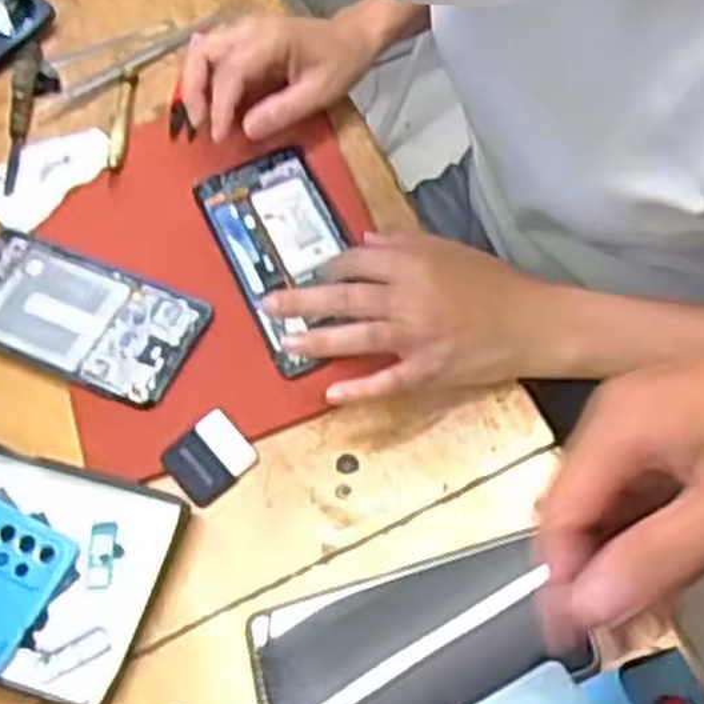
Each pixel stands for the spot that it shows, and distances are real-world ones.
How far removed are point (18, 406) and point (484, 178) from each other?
1.033ft

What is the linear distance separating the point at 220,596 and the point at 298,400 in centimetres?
11.2

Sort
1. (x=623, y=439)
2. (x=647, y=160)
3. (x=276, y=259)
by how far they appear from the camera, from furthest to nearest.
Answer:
(x=276, y=259)
(x=647, y=160)
(x=623, y=439)

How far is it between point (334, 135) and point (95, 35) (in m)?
0.198

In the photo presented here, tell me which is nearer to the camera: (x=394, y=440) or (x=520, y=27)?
(x=520, y=27)

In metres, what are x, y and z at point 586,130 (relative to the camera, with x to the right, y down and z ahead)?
(0.124, -0.118, 0.531)

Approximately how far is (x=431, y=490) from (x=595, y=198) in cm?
18.5

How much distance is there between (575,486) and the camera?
1.111ft

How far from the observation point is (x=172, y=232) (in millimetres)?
656

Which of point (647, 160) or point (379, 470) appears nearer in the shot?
point (647, 160)

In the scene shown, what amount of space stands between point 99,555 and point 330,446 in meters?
0.131

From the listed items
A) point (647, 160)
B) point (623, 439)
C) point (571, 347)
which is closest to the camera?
point (623, 439)

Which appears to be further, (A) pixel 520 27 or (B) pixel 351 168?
(B) pixel 351 168

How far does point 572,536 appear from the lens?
0.341 meters

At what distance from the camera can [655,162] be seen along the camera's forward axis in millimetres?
516

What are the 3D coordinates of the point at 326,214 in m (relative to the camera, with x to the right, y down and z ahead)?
(-0.016, -0.087, 0.650)

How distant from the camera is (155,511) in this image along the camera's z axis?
576 millimetres

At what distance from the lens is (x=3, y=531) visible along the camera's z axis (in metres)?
0.574

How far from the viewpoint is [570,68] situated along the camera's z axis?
51.9 cm

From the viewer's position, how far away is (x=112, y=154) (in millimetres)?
684

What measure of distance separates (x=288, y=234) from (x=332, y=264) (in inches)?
1.74

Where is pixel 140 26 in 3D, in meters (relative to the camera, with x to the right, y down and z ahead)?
(-0.150, -0.234, 0.742)

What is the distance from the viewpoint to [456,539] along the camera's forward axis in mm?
563
